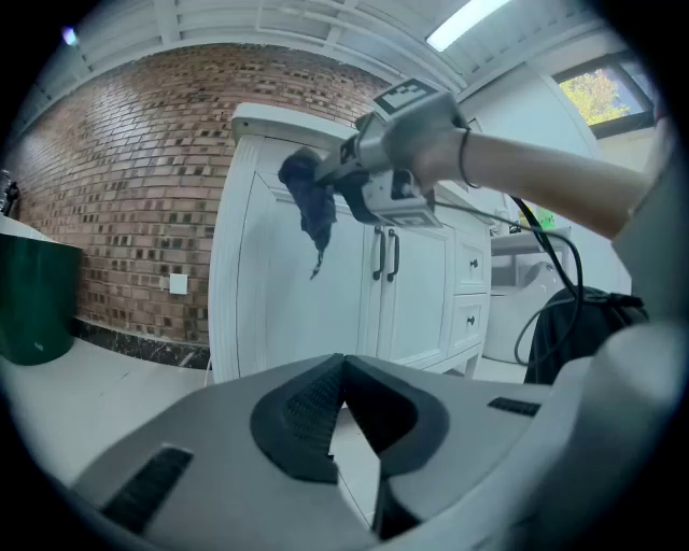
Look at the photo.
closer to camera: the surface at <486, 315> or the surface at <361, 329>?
surface at <361, 329>
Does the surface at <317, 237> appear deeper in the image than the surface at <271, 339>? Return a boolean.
false
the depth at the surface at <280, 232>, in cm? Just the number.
29.1
